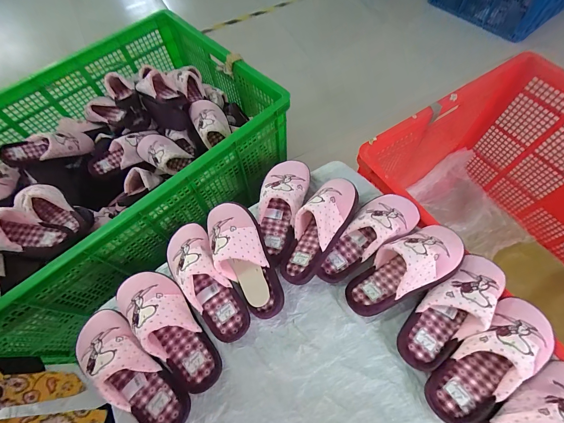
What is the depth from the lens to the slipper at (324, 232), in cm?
55.7
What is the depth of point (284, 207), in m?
0.56
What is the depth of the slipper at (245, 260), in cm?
53.7
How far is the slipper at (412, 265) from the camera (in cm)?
52.1
